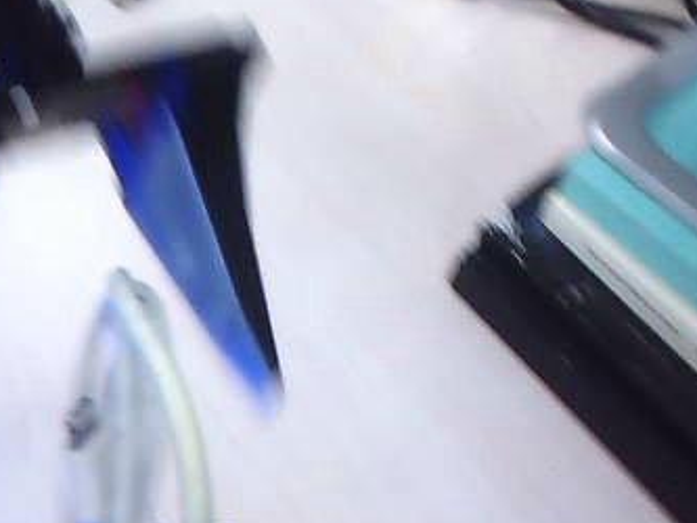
Q: how far away is the surface at column 30, row 128 from the surface at column 402, row 331
Use centimeters.
A: 30.9cm
Q: Tell me the distance between the camera and the surface at column 597, row 222. Use centimeters.
A: 45.2cm
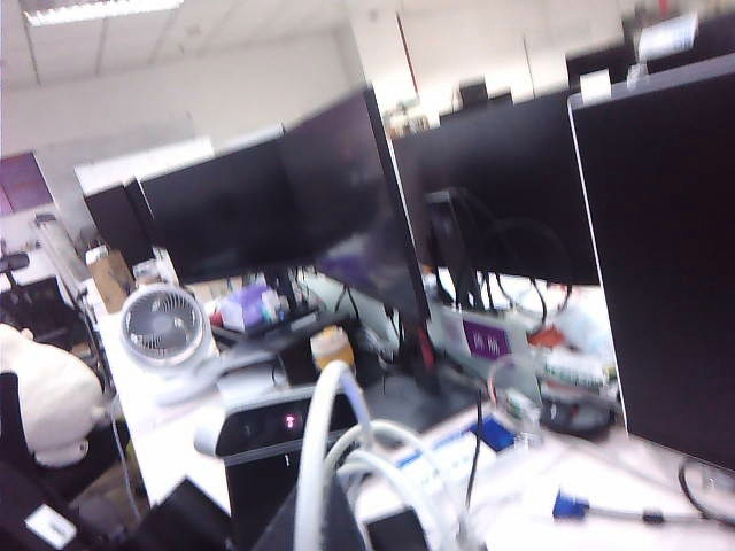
Q: how far away is the surface at column 278, row 20 from the surface at column 247, row 417
Use centimeters.
A: 584.0cm
Q: Tell me the distance between the camera and the surface at column 278, row 20. Use centimeters.
A: 535.7cm
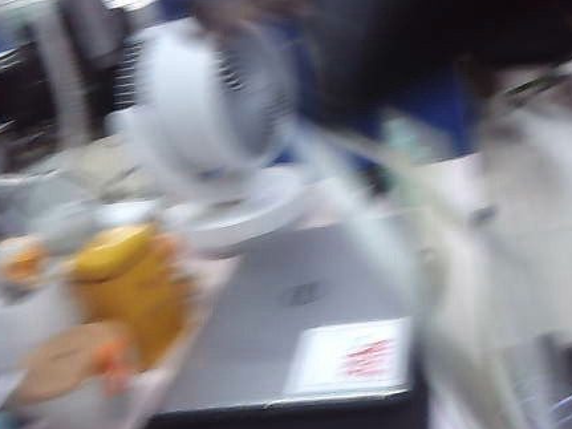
Q: how far away is the surface at column 336, row 376 from the surface at column 230, row 296
Use centimeters.
A: 20.5cm
Q: Tell me the distance between the camera and the surface at column 97, row 375. Use centimeters.
A: 51.8cm
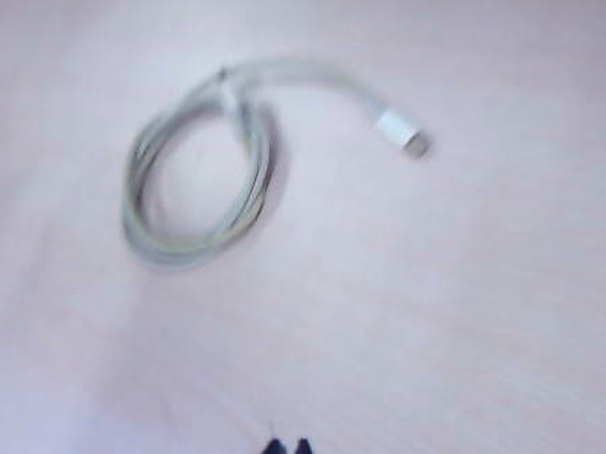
Q: how far away is the surface at column 524, row 44 from the surface at column 99, row 136
Use centimeters.
A: 21.0cm
Q: Tell me the distance between the camera and the surface at column 506, row 402. Use centimeters.
A: 19.5cm
